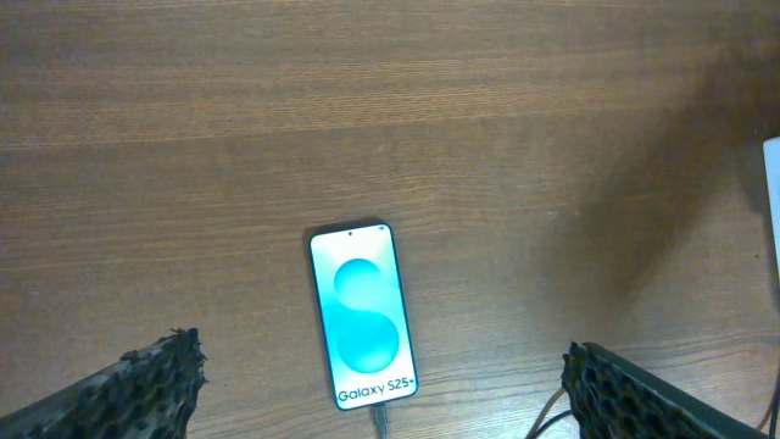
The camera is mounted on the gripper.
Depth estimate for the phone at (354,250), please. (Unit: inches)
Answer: Looks like 13.9 in.
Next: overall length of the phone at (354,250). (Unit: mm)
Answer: I make the phone at (354,250) about 156 mm.
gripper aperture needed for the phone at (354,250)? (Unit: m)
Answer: Best guess: 0.073 m.
